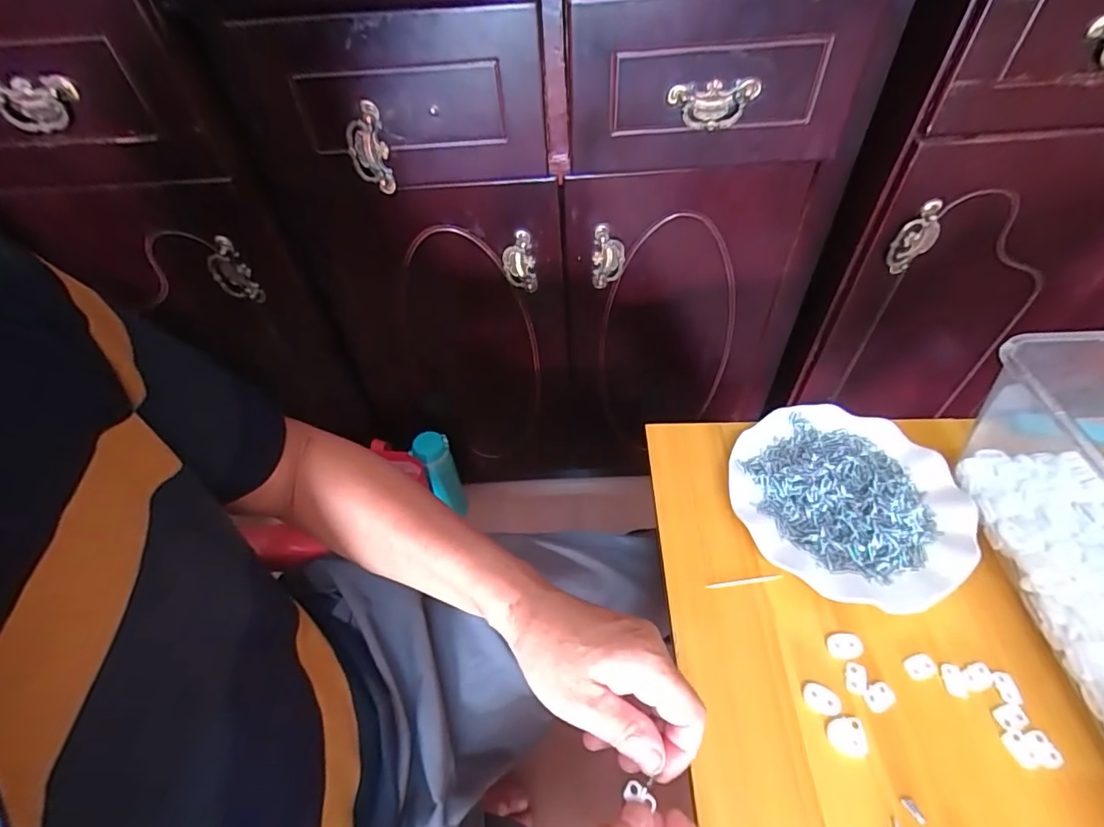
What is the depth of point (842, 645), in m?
0.36
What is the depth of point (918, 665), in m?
0.35
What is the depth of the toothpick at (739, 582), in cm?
40.2
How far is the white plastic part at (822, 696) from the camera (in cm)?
34.4
